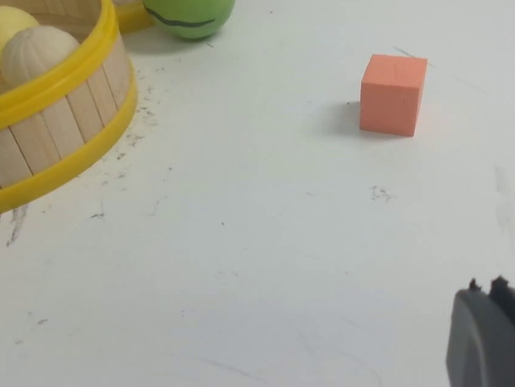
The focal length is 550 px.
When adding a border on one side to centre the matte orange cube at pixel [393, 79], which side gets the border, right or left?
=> right
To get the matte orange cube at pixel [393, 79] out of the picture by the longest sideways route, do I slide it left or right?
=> left
